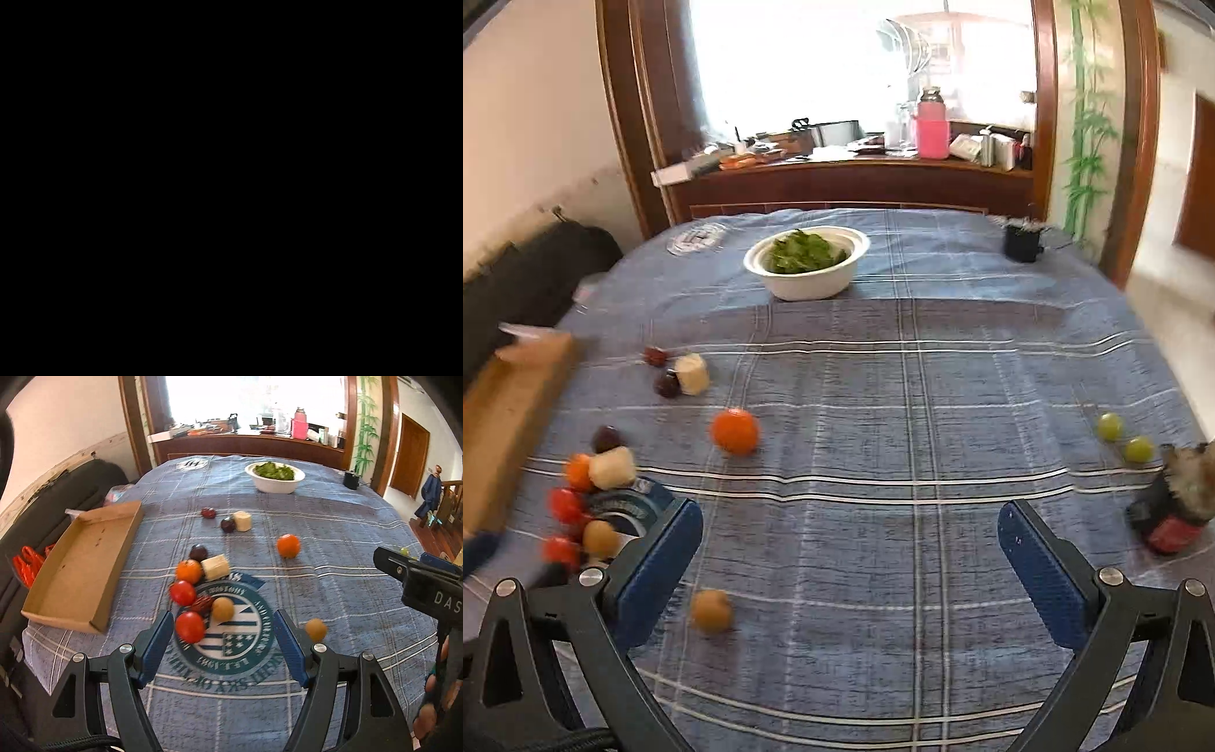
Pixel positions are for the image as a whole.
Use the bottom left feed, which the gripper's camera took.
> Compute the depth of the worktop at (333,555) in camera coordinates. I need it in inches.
10.2
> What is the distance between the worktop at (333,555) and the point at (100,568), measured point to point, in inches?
15.9
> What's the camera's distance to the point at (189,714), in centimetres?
12.6
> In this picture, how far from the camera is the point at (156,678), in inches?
6.0
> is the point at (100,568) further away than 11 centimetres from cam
yes
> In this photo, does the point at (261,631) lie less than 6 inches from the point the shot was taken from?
no
